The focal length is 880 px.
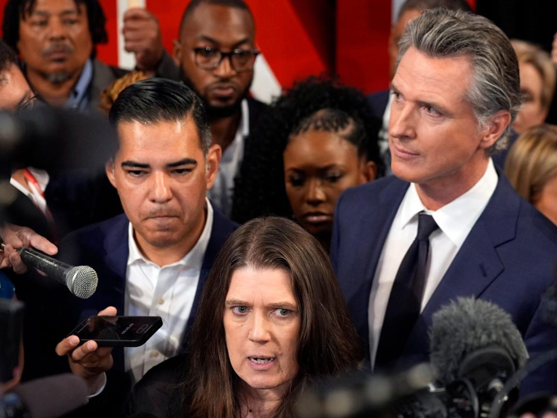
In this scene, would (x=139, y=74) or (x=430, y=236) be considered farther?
(x=139, y=74)

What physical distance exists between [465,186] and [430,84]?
1.08 feet

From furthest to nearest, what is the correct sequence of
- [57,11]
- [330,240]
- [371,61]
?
[371,61] > [57,11] > [330,240]

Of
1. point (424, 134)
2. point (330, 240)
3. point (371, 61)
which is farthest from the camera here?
point (371, 61)

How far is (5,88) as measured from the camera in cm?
277

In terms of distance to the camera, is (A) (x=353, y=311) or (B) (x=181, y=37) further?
(B) (x=181, y=37)

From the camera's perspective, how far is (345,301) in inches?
95.4

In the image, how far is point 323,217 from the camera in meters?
3.25

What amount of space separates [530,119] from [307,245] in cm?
226

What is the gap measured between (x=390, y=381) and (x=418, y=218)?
1375mm

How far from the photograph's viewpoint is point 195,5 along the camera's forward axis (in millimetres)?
3908

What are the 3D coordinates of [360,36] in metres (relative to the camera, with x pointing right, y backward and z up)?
(0.46, -4.89, 0.96)

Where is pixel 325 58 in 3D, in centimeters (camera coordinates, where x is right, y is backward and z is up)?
(27, -506, 87)

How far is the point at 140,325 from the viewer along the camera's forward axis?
226 cm

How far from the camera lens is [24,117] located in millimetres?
2343

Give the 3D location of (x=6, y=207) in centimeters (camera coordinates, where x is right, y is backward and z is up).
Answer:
(-68, -221, 0)

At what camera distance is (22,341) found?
2194mm

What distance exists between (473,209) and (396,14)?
232 centimetres

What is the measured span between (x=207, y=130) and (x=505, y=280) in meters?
1.00

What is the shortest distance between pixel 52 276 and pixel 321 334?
689 millimetres

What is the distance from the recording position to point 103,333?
225 centimetres

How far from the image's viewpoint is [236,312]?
2.25 m

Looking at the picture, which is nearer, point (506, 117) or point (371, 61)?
point (506, 117)
